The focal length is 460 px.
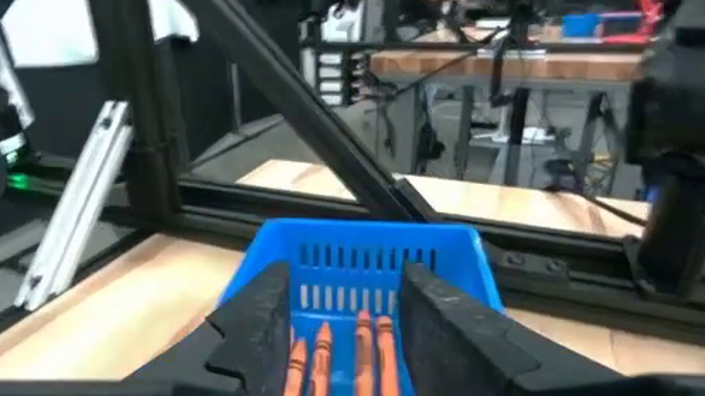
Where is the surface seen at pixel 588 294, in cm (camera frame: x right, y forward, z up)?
(13.0, 26.4, -5.4)

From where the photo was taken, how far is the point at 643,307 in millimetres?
254

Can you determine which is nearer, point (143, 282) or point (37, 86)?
point (143, 282)

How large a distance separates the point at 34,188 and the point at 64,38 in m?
2.097

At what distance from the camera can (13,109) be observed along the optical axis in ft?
1.487

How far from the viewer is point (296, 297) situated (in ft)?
0.836

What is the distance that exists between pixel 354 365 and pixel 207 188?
0.222 m

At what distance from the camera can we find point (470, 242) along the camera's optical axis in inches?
9.00

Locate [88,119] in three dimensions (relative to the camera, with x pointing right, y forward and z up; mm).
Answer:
(-1365, 2262, 407)

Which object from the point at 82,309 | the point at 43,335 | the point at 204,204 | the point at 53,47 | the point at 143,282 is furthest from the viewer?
the point at 53,47

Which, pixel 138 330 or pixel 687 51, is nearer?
pixel 687 51

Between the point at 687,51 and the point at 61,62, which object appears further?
the point at 61,62

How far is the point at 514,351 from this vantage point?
0.221 ft

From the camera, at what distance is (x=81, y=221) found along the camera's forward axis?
0.298m

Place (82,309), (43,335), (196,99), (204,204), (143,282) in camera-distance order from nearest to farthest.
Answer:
(43,335)
(82,309)
(143,282)
(204,204)
(196,99)

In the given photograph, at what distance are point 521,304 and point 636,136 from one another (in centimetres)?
10.8

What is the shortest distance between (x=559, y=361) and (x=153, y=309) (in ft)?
0.857

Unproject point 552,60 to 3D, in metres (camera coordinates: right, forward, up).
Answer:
(0.529, 1.281, 0.367)

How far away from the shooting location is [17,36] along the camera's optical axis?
1926mm

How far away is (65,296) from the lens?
0.285m

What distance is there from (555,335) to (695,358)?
2.46 inches

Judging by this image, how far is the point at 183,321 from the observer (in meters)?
0.261

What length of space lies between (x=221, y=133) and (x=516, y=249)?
3.423 meters
